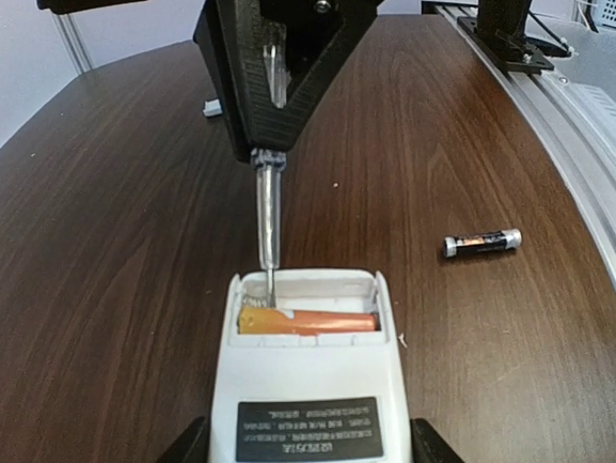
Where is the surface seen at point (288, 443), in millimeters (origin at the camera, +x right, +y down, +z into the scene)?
(-5, 52, 77)

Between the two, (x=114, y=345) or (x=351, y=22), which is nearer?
(x=351, y=22)

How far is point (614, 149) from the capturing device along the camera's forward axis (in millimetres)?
210

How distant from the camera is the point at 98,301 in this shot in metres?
0.183

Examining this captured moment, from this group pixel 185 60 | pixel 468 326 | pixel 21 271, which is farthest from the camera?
pixel 185 60

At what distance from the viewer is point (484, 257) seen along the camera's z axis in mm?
167

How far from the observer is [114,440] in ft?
0.414

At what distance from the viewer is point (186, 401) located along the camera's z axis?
138mm

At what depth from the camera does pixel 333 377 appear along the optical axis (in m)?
0.091

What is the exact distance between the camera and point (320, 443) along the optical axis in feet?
0.253

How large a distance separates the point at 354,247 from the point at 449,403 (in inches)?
3.56

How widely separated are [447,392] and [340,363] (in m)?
0.062

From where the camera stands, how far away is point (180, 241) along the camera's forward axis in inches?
8.08

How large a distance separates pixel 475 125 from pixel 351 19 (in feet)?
0.539

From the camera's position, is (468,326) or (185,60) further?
(185,60)

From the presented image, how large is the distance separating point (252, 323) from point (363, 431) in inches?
1.86

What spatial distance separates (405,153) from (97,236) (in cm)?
22.0

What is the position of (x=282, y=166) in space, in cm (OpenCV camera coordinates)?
(-0.9, -2.3, 12.7)

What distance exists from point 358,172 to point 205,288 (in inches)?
4.60

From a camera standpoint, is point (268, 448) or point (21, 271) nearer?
point (268, 448)

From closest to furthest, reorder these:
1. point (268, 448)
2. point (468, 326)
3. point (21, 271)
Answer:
point (268, 448), point (468, 326), point (21, 271)

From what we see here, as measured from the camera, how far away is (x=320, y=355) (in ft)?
0.317

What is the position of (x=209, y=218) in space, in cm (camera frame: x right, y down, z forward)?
(-6.0, -0.8, 21.5)
